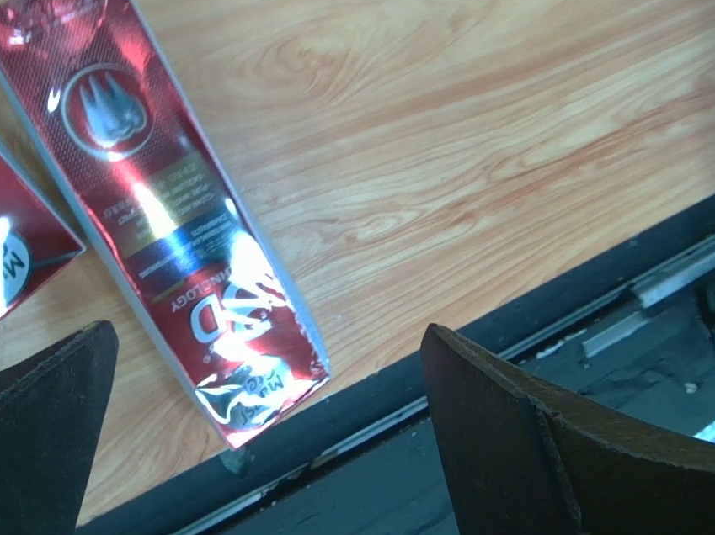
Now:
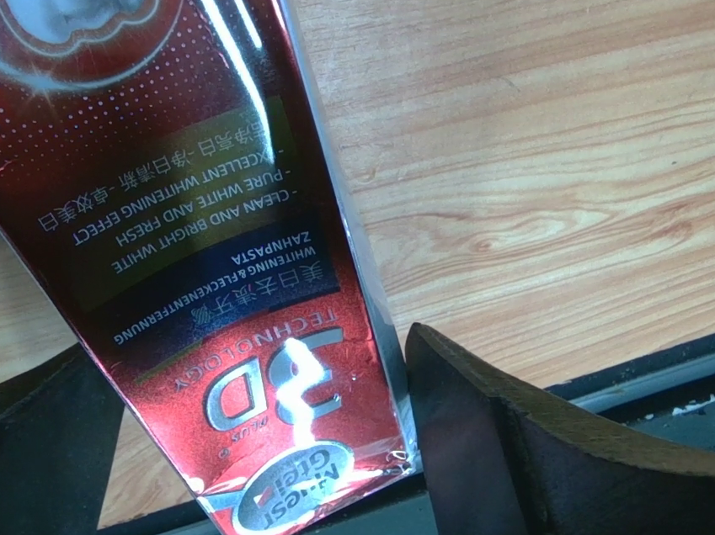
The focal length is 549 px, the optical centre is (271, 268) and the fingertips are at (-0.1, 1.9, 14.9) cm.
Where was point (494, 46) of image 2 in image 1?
[318, 129]
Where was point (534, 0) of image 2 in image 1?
[331, 106]
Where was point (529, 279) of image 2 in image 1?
[389, 258]
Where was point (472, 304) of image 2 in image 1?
[360, 277]
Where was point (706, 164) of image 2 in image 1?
[462, 177]
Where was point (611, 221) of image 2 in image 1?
[423, 216]
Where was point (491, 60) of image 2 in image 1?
[319, 136]
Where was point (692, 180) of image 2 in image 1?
[459, 187]
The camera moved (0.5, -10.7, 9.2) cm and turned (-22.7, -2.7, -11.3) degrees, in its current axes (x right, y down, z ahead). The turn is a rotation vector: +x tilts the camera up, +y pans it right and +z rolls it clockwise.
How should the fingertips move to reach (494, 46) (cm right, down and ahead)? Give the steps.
In image 1: (318, 129)
Lens distortion: small
Corrected for the turn = (318, 129) rotated by (22.7, 2.7, 11.3) degrees = (414, -126)
Disparity in y = -126 - 46 = -172 px
Pixels from centre = -126 - 268 = -394 px
Depth = (focal length * move down - pixels from centre * move ahead) / disparity = (549 * (-10.7) - (-394) * 9.2) / (-172) = (-5874.3 - (-3624.8)) / (-172) = -2249.5 / (-172) = 13.1 cm
Right of the camera = (x - centre x) * depth / focal length = (494 - 271) * 13.1 / 549 = 5.3 cm
Down from the camera = (y - centre y) * depth / focal length = (46 - 268) * 13.1 / 549 = -5.3 cm
From the fingertips = (right, down, depth) - fingertips = (5.3, -5.3, 13.1) - (-0.1, 1.9, 14.9) = (5.4, -7.2, -1.8) cm
Would closing now pinch that exact spot? no
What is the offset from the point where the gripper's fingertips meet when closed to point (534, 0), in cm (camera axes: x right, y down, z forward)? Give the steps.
In image 1: (331, 106)
Lens distortion: small
Corrected for the turn = (331, 106) rotated by (22.7, 2.7, 11.3) degrees = (438, -156)
Disparity in y = -156 - 0 = -156 px
Pixels from centre = -156 - 268 = -424 px
Depth = (focal length * move down - pixels from centre * move ahead) / disparity = (549 * (-10.7) - (-424) * 9.2) / (-156) = (-5874.3 - (-3900.8)) / (-156) = -1973.5 / (-156) = 12.7 cm
Right of the camera = (x - centre x) * depth / focal length = (534 - 271) * 12.7 / 549 = 6.1 cm
Down from the camera = (y - centre y) * depth / focal length = (0 - 268) * 12.7 / 549 = -6.2 cm
From the fingertips = (right, down, depth) - fingertips = (6.1, -6.2, 12.7) - (-0.1, 1.9, 14.9) = (6.2, -8.1, -2.2) cm
Would closing now pinch that exact spot? no
